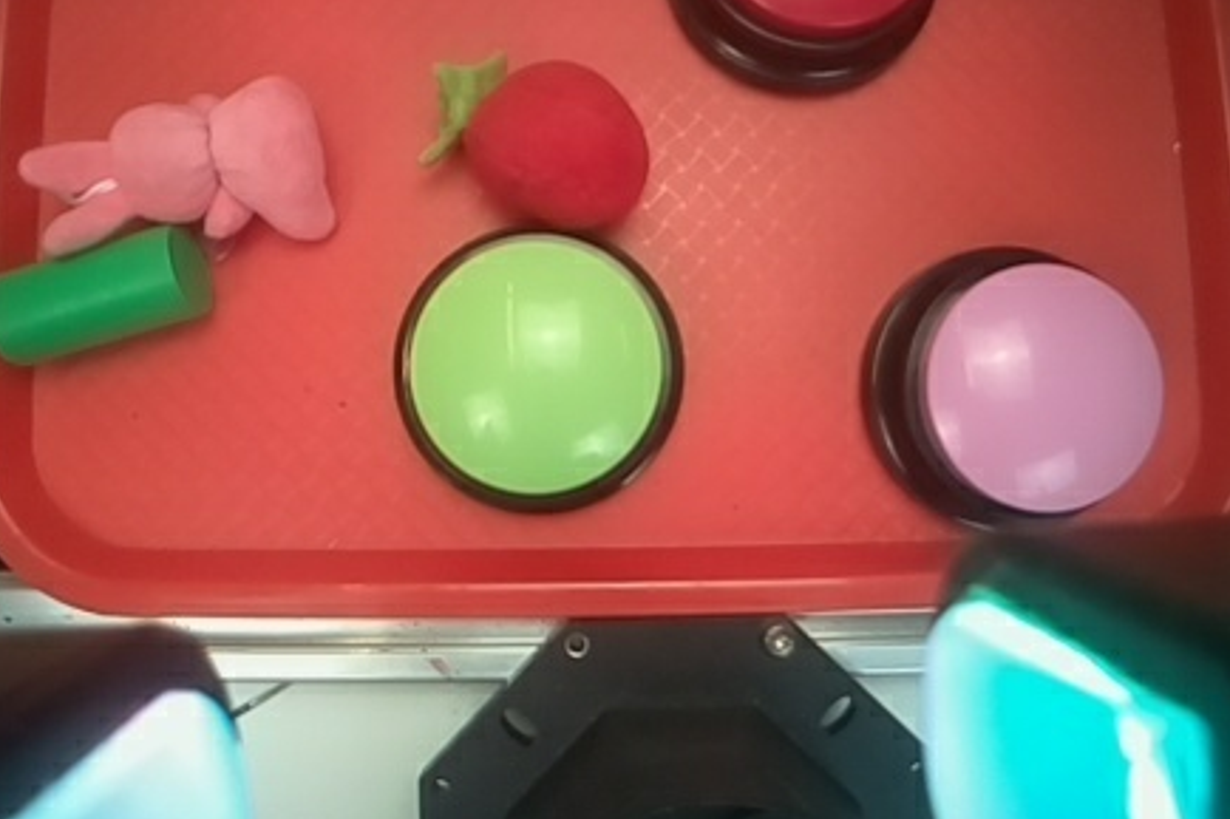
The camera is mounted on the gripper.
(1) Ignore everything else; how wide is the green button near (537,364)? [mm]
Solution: 80
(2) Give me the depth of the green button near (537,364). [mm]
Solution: 262
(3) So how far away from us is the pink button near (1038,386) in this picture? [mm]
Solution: 260
